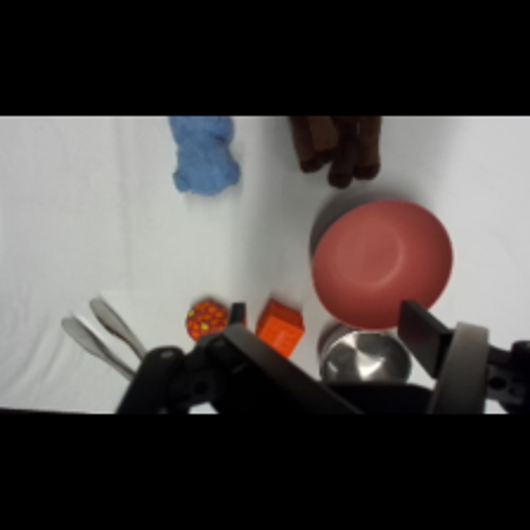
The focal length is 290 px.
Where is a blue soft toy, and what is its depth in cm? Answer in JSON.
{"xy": [207, 166], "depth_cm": 32.4}
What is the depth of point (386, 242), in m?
0.41
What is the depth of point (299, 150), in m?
0.35
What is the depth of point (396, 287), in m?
0.42
